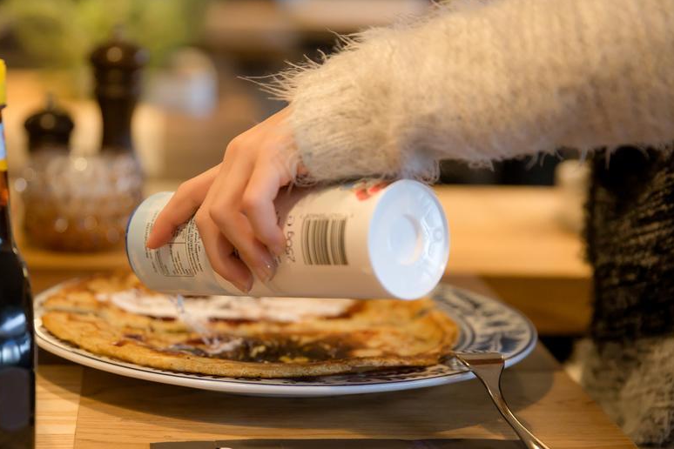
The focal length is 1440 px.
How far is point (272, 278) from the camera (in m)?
0.809
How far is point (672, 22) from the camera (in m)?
0.737
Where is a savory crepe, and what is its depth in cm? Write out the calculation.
Position in the image: (245, 331)
Endpoints: (42, 320), (452, 341)
Apparent size = sqrt((452 - 42)^2 + (341 - 320)^2) = 411 px
True size ≈ 27.5 cm
Distance = focal length * true size / apparent size = 1440 * 27.5 / 411 = 96.4 cm
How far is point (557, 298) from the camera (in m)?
1.174
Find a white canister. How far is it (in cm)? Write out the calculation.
Position in the image: (315, 244)
Endpoints: (128, 258), (449, 237)
Apparent size = sqrt((449 - 128)^2 + (258 - 237)^2) = 322 px
True size ≈ 17.3 cm
Distance = focal length * true size / apparent size = 1440 * 17.3 / 322 = 77.4 cm
